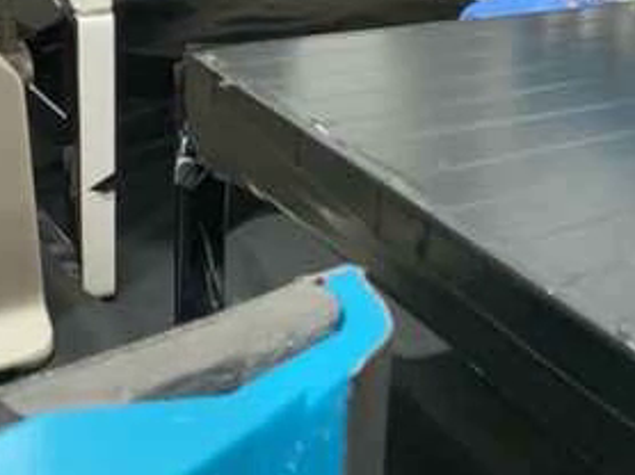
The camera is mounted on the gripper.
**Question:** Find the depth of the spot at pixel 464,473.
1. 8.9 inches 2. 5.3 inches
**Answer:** 1

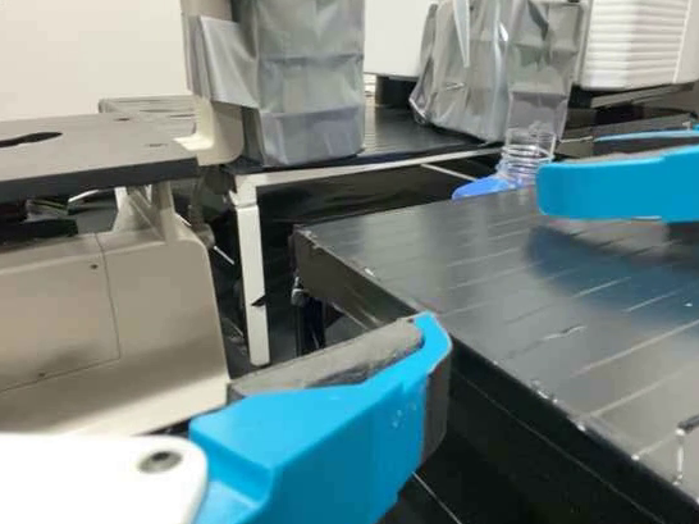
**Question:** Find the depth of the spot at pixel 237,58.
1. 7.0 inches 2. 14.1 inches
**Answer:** 2

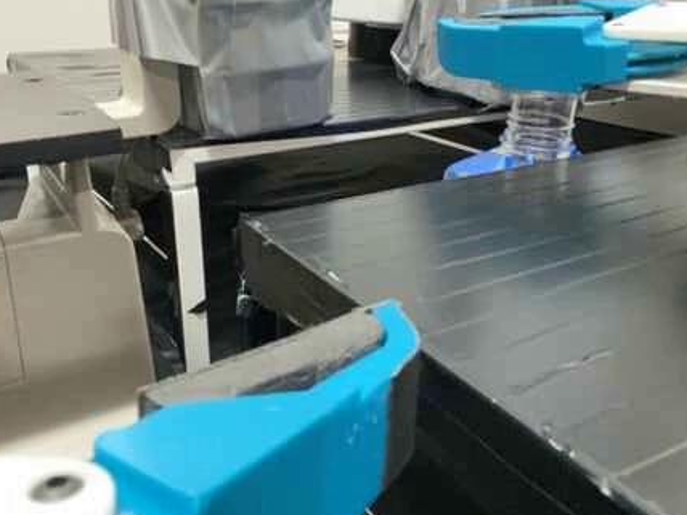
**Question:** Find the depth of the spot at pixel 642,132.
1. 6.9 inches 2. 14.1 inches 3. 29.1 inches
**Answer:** 3

